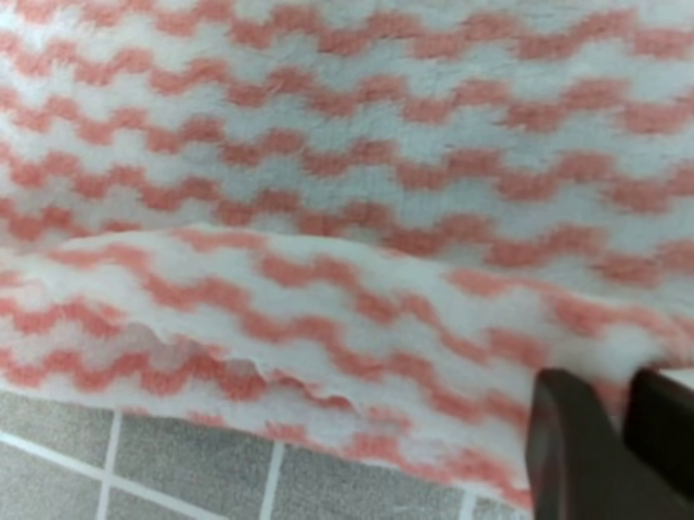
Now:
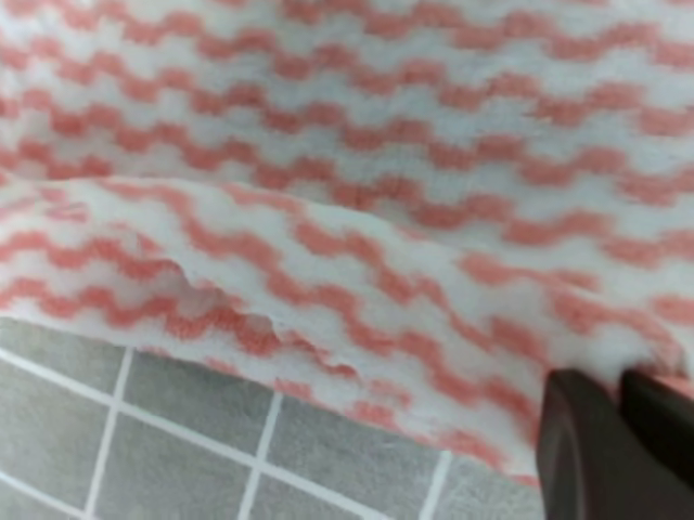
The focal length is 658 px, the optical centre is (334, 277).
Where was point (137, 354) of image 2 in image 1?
[124, 422]
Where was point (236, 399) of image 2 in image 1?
[232, 465]
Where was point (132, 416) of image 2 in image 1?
[125, 491]
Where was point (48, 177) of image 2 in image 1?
[12, 241]
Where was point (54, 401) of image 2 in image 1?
[45, 478]
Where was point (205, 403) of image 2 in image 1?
[199, 472]
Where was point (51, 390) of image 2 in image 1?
[41, 467]
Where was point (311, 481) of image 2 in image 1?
out of view
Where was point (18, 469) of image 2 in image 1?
out of view
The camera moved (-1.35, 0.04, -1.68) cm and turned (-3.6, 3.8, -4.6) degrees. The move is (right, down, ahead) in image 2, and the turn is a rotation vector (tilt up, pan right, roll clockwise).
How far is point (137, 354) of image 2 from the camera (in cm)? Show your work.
Match in image 1: (124, 422)
Lens distortion: small
With the camera's turn undone = (124, 422) rotated by (3.6, -3.8, 4.6) degrees = (68, 363)
Disparity in x = 68 − 137 = -69 px
Pixels from centre = 68 − 334 = -266 px
Depth = (focal length × move right − pixels from centre × move ahead) ÷ disparity = (658 × (-1.35) − (-266) × (-1.68)) ÷ (-69) = (-888.3 − 446.88) ÷ (-69) = -1335.18 ÷ (-69) = 19.4 cm
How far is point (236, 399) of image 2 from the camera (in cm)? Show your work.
Match in image 1: (232, 465)
Lens distortion: small
With the camera's turn undone = (232, 465) rotated by (3.6, -3.8, 4.6) degrees = (176, 413)
Disparity in x = 176 − 236 = -60 px
Pixels from centre = 176 − 334 = -158 px
Depth = (focal length × move right − pixels from centre × move ahead) ÷ disparity = (658 × (-1.35) − (-158) × (-1.68)) ÷ (-60) = (-888.3 − 265.44) ÷ (-60) = -1153.74 ÷ (-60) = 19.2 cm
